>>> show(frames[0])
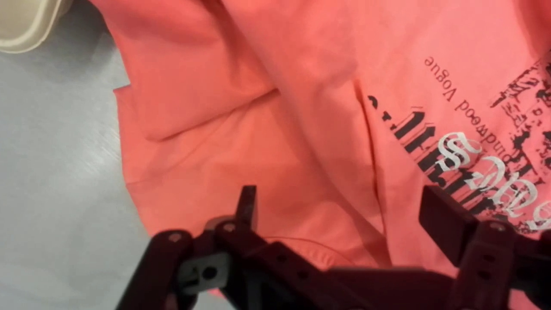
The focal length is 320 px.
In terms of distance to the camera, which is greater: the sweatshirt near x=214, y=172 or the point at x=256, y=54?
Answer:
the sweatshirt near x=214, y=172
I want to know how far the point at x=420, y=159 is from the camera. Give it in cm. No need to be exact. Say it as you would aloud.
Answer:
twenty-one centimetres
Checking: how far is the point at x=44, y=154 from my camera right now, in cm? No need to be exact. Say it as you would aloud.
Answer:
twenty-four centimetres
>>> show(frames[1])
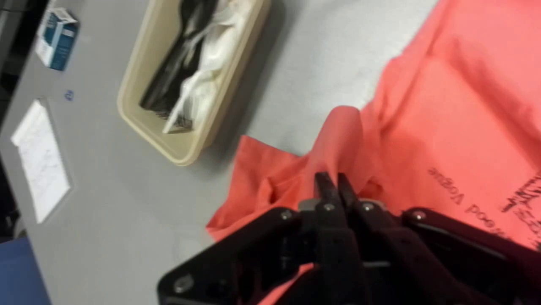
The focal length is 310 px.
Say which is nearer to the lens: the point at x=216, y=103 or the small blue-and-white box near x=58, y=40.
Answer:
the point at x=216, y=103
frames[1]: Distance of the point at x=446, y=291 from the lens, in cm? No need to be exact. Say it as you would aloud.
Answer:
seven centimetres
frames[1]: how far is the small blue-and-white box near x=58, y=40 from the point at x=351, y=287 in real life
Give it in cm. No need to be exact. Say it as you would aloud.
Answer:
sixty-four centimetres
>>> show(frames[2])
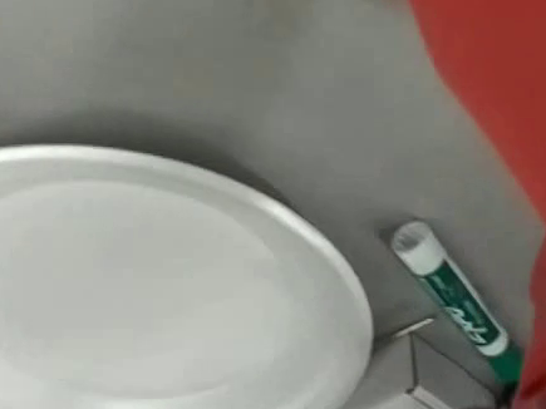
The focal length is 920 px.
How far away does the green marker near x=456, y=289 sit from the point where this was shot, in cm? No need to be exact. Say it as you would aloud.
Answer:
forty-one centimetres
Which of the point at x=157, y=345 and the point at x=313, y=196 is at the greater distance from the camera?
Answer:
the point at x=157, y=345
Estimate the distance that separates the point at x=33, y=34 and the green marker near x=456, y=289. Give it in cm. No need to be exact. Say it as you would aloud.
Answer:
twenty centimetres
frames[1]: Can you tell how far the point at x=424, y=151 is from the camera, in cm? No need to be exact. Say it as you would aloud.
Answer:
twenty-four centimetres
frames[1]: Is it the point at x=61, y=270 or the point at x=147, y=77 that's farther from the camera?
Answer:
the point at x=61, y=270
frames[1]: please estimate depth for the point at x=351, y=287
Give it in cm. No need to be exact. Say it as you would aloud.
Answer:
eight centimetres
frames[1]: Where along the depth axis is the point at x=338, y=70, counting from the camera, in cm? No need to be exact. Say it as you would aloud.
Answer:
twenty-nine centimetres
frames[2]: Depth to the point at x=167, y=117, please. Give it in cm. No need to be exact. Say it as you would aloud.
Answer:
thirty-seven centimetres
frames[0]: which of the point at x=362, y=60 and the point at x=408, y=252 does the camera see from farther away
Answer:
the point at x=408, y=252
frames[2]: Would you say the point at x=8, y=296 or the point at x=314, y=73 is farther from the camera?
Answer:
the point at x=8, y=296
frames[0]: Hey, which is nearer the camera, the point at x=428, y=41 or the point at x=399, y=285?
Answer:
the point at x=399, y=285
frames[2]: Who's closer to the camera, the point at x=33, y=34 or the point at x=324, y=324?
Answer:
the point at x=33, y=34
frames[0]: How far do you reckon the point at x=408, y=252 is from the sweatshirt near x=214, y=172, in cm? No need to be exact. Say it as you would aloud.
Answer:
fifteen centimetres
